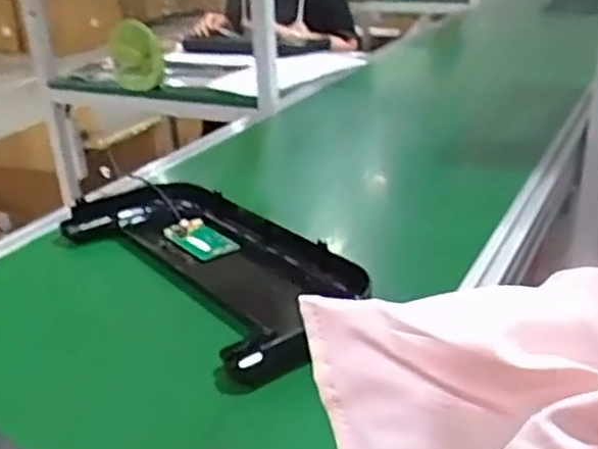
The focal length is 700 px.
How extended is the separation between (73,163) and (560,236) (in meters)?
1.507

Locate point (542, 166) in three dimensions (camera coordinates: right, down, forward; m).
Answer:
(0.425, -0.100, 1.231)

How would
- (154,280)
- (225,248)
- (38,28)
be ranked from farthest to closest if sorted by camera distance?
(38,28)
(225,248)
(154,280)

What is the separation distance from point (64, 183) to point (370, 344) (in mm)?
2222

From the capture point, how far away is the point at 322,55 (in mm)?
2224

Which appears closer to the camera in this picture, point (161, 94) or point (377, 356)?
point (377, 356)

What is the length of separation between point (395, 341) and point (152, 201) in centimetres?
92.3

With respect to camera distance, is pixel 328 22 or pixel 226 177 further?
pixel 328 22

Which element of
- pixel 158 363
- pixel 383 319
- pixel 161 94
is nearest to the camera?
pixel 383 319

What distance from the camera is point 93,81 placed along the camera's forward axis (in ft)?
6.560

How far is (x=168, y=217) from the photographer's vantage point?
108.8 centimetres

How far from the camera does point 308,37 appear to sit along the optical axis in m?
2.378

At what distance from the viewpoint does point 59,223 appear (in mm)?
1021

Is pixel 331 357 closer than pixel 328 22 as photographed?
Yes

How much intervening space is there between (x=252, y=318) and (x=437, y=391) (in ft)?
1.936

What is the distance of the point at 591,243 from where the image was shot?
4.626ft

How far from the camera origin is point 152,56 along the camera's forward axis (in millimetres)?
1882

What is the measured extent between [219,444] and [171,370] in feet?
0.322

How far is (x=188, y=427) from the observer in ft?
2.525

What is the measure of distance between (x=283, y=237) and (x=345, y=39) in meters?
1.611

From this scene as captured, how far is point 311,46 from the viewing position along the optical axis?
225.8 cm

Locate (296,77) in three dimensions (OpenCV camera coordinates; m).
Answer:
(-0.008, -0.446, 2.147)

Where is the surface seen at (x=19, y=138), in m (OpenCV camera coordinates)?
(-0.993, -0.306, 2.502)
